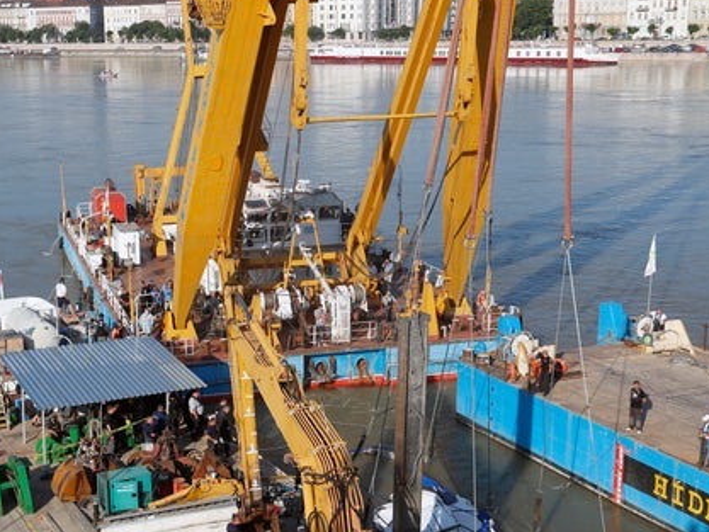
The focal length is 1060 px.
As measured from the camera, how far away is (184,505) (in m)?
16.7

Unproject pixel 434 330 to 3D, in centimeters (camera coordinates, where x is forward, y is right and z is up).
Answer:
(2846, 213, -174)

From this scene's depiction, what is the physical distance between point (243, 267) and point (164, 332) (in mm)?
2743

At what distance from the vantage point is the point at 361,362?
92.9 ft

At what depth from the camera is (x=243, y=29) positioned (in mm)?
21410

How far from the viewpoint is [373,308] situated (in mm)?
30538

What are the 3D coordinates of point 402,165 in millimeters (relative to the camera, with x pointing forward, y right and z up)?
(66510, 2919, 6216)

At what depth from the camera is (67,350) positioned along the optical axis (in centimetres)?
2107

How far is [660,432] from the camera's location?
2135 centimetres

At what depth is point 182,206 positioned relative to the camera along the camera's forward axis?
24107 mm

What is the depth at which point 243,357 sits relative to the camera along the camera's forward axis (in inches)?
675

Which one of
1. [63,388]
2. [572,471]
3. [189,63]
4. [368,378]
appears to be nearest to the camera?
[63,388]

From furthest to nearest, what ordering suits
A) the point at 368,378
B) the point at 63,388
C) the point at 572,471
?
the point at 368,378 → the point at 572,471 → the point at 63,388

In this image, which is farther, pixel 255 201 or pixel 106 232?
pixel 106 232

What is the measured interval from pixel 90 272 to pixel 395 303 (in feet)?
39.7

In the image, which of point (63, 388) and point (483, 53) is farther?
point (483, 53)

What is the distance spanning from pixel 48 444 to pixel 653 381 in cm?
1353

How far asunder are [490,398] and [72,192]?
134 feet

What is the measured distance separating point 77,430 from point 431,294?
35.7 feet

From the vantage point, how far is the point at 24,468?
56.9 ft

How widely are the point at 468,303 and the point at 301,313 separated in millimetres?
4603

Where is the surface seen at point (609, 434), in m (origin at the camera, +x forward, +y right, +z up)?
(21.52, 5.10, -3.39)

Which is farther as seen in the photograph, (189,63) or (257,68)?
(189,63)
